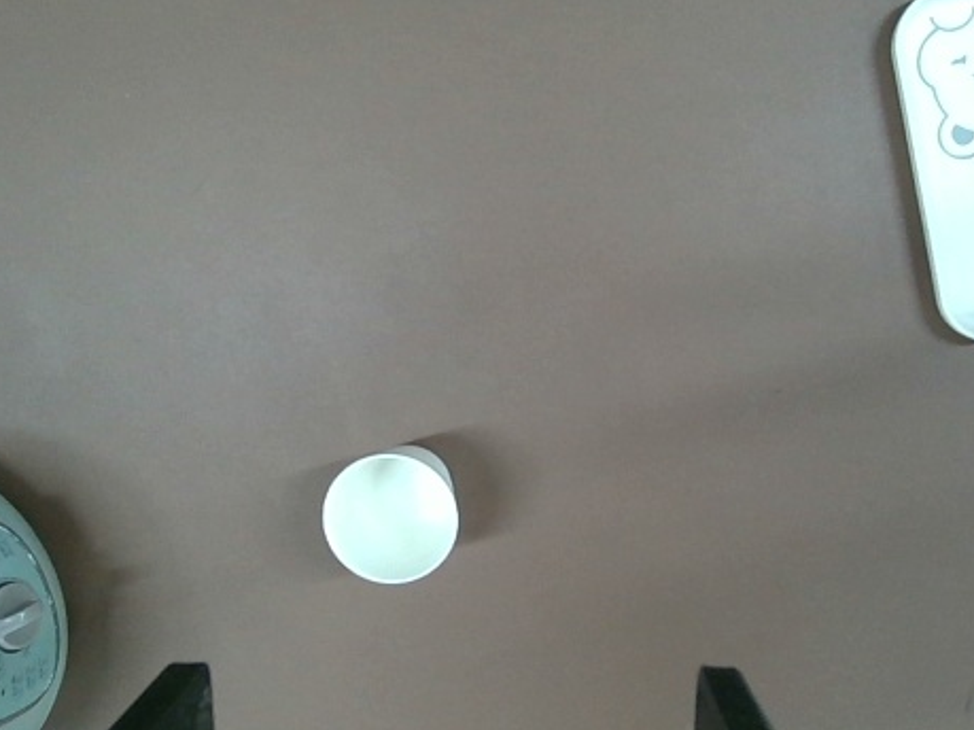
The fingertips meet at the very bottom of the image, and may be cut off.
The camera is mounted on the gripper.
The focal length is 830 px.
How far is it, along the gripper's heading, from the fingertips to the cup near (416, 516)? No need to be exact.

33 cm

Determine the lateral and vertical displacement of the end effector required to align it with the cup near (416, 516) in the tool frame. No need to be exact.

left: 4 cm, down: 4 cm

